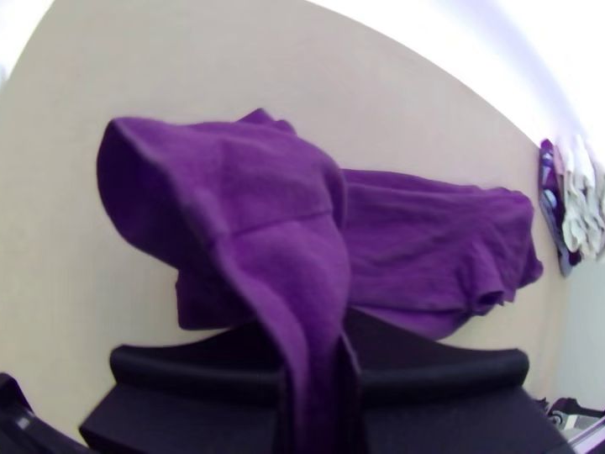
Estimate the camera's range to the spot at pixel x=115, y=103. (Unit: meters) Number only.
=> 0.182
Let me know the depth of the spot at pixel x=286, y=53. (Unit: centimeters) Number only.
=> 25.0
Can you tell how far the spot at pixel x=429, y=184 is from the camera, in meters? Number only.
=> 0.288
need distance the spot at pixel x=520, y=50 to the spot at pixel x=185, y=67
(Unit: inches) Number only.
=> 21.9
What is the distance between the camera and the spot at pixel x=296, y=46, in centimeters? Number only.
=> 25.5
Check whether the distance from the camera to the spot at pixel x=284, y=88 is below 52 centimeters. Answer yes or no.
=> yes
